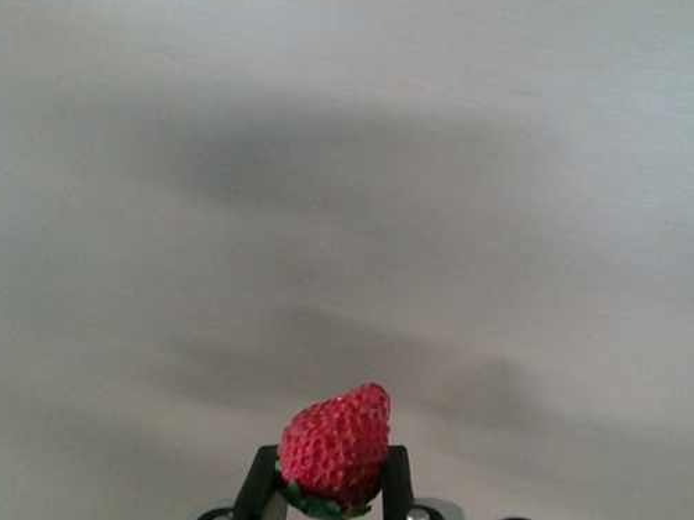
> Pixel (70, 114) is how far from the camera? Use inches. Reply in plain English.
About 9.1 inches.
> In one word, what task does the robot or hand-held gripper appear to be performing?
Grasping
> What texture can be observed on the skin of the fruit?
The red skin is covered in small dimples.
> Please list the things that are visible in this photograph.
A strawberry, black gripper fingers, a plain pale surface
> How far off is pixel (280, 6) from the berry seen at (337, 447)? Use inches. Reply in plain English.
Close to 6.0 inches.
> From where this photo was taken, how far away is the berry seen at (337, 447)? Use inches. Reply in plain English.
Somewhere near 5.1 inches.
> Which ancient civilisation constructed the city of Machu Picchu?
The Inca civilisation
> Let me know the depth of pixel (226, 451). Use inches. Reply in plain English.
About 9.6 inches from the camera.
